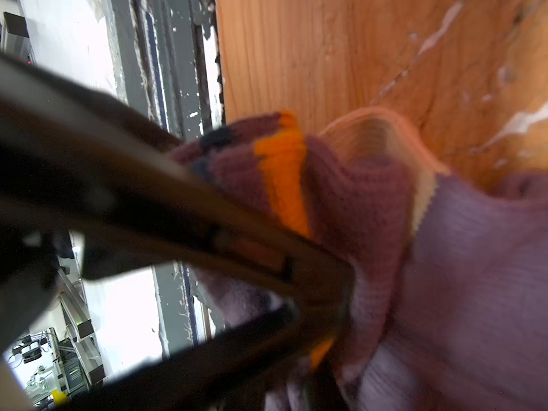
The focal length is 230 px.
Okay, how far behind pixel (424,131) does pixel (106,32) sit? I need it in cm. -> 13.0 centimetres
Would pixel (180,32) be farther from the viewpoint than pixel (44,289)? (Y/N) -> Y
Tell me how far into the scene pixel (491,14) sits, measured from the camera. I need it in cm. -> 5.1 centimetres
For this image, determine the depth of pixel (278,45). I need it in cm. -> 9.0 centimetres
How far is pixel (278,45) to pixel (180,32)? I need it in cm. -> 8.0 centimetres
